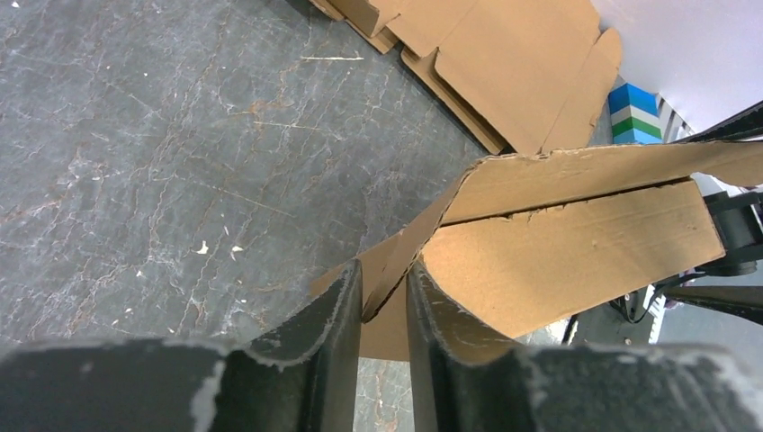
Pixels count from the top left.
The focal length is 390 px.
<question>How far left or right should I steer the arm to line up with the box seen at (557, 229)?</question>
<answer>right by 9.7 cm</answer>
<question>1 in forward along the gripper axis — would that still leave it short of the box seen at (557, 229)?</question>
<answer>yes</answer>
